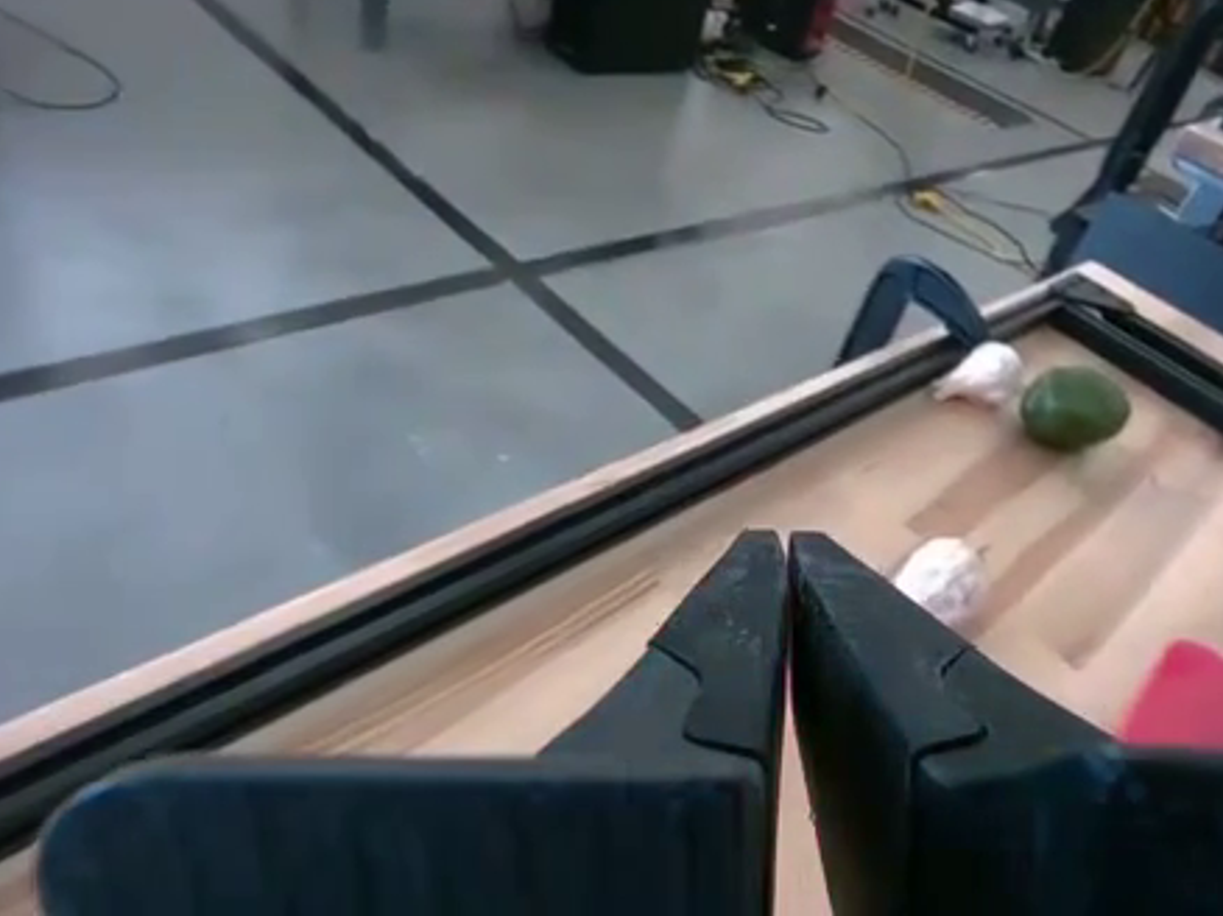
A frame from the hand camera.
check: width of the green fruit < 4.7 in?
yes
